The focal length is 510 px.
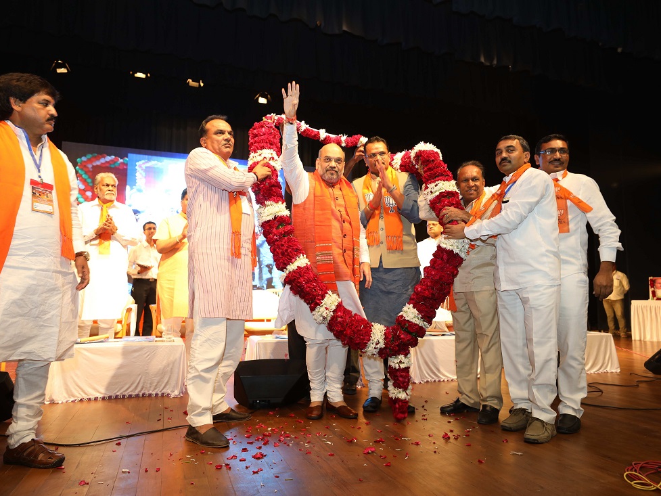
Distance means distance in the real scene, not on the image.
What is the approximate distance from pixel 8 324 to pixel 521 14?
252 inches

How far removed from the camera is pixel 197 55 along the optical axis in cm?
784

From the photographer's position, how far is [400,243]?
4158 mm

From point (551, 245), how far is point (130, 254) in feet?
21.1

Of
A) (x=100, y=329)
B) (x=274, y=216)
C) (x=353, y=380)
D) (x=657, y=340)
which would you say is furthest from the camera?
(x=657, y=340)

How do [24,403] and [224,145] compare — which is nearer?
[24,403]

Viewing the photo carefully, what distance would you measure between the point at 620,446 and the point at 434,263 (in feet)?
5.31

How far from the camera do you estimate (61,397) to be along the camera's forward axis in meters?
4.46

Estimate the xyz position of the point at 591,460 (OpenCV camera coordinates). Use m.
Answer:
(1.34, 1.09, 2.58)

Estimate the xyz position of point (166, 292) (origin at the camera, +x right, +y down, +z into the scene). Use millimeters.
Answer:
(-1800, 489, 5641)

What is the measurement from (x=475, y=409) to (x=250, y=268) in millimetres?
2018

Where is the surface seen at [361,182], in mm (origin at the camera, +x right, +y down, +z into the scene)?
(280, -587, 4557)

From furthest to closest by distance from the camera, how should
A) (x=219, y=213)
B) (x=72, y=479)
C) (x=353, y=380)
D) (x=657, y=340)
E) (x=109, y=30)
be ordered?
(x=657, y=340) → (x=109, y=30) → (x=353, y=380) → (x=219, y=213) → (x=72, y=479)

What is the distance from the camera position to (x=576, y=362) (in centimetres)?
335

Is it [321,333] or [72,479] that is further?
[321,333]

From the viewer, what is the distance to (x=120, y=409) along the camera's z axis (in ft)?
13.4

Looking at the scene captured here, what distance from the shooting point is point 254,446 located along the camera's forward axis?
9.65ft

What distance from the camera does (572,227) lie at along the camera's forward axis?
352 centimetres

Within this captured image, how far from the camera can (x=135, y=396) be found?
184 inches

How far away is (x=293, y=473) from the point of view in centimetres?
246

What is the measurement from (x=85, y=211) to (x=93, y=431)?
2.95 metres

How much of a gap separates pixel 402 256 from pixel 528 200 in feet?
4.12

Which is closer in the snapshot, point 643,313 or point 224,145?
point 224,145
